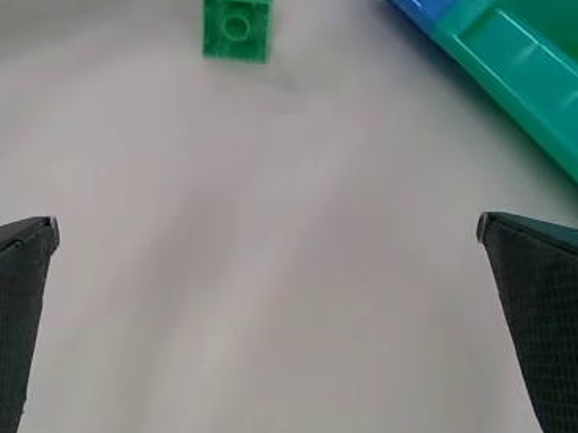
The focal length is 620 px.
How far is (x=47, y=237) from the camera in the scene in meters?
0.095

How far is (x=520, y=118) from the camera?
23.8cm

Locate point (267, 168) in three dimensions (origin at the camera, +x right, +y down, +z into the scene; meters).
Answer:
(-0.009, -0.019, 0.243)

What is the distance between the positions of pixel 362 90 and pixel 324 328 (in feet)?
0.432

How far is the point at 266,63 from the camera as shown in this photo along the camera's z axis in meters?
0.294

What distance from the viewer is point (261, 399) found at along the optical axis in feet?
0.578

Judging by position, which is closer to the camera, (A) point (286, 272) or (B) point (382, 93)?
(A) point (286, 272)

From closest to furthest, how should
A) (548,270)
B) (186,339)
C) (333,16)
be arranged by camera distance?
(548,270) < (186,339) < (333,16)

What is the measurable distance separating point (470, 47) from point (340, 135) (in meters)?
0.064

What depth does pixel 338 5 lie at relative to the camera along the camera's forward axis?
0.336 meters

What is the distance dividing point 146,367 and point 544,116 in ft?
0.538

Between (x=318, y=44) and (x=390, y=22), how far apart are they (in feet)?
0.146

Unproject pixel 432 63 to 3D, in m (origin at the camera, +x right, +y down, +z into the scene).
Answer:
(0.069, -0.074, 0.300)

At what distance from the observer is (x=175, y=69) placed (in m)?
0.288

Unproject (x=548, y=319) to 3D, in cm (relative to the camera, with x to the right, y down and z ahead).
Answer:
(3.4, 1.3, 8.5)

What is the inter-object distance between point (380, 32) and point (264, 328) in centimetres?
18.9

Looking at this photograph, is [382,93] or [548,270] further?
[382,93]

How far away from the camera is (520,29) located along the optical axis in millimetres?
241

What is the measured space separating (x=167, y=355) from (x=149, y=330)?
0.42 inches

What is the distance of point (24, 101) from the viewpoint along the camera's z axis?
0.262 meters

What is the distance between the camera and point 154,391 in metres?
0.175

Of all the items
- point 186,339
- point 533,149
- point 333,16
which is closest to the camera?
point 186,339

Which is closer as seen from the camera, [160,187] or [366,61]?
[160,187]
